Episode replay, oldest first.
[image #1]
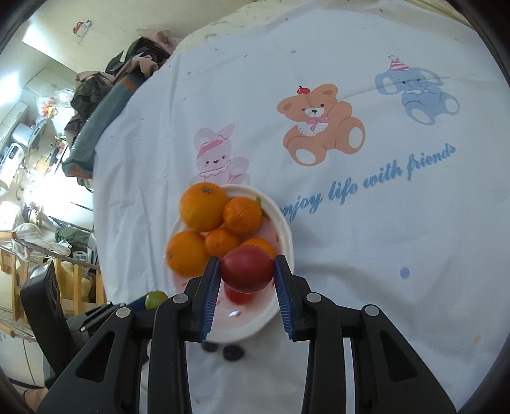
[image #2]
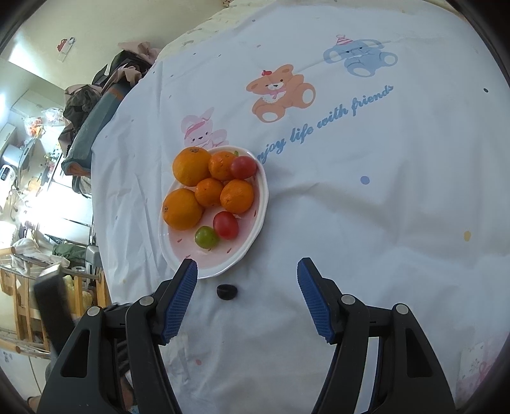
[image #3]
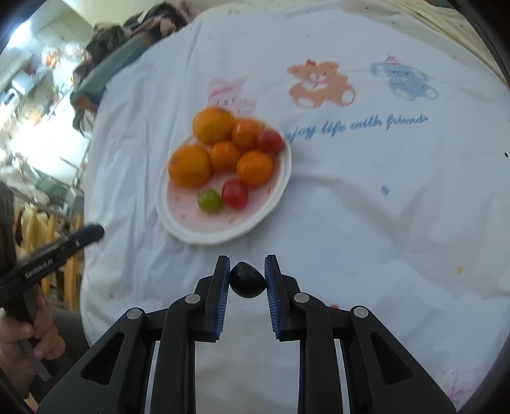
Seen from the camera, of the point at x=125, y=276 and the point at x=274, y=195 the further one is the point at x=125, y=276.
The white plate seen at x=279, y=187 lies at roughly 20.8 cm from the camera.
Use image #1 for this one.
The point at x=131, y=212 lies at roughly 37.5 cm from the camera.
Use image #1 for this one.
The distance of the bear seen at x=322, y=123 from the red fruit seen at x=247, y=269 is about 20.1 cm.
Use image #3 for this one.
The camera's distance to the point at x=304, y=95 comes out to 25.0 cm.
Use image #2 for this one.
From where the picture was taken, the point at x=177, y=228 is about 27.5 cm away.
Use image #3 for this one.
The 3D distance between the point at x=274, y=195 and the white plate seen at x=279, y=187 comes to 1.1 cm.
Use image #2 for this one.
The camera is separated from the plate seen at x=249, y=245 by 20.7 cm.
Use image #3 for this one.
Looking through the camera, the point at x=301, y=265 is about 18.5 cm away.
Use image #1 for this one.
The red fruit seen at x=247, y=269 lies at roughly 10.9 cm from the camera.
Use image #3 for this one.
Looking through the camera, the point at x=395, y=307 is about 13.1 cm away.
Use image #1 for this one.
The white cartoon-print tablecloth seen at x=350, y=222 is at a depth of 17.2 cm.
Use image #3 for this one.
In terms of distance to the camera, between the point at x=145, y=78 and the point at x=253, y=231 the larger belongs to the point at x=145, y=78.
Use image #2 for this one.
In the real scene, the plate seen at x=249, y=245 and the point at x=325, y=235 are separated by 8.0 cm, point to point.
